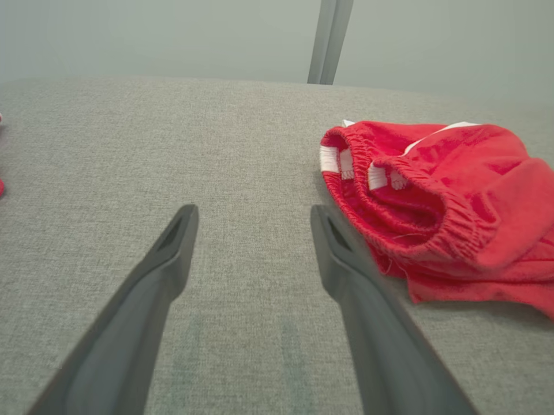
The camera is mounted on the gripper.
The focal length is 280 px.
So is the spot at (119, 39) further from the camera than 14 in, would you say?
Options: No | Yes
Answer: Yes
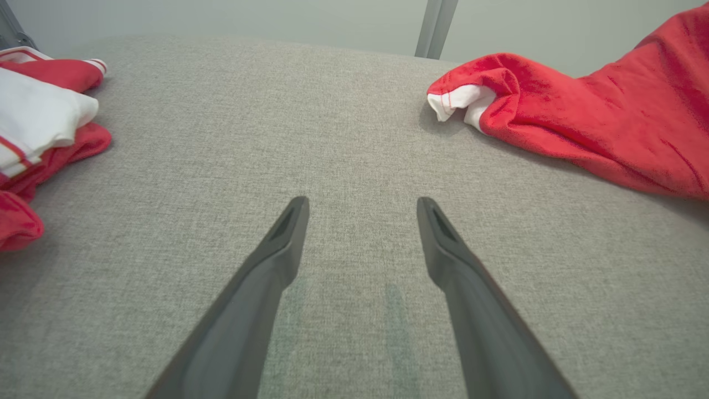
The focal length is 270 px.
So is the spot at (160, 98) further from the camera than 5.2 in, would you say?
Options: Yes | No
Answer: Yes
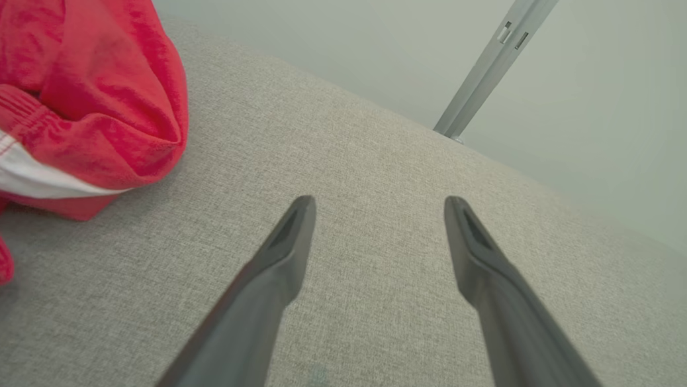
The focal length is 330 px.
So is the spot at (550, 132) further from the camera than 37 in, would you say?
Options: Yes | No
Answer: No
